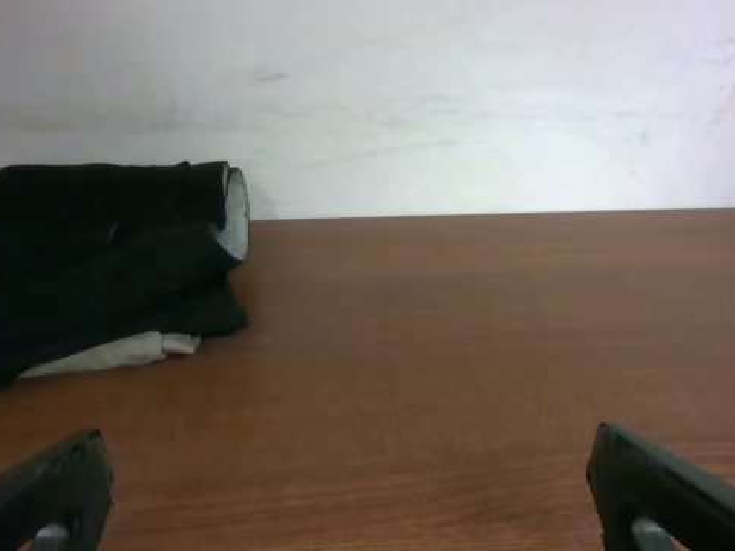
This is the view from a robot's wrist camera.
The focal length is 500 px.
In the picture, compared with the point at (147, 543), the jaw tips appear higher.
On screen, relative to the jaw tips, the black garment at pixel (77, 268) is higher.
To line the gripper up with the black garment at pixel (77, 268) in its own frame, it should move 21 cm left and 9 cm down.
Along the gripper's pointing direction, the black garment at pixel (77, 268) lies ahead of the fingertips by 26 cm.
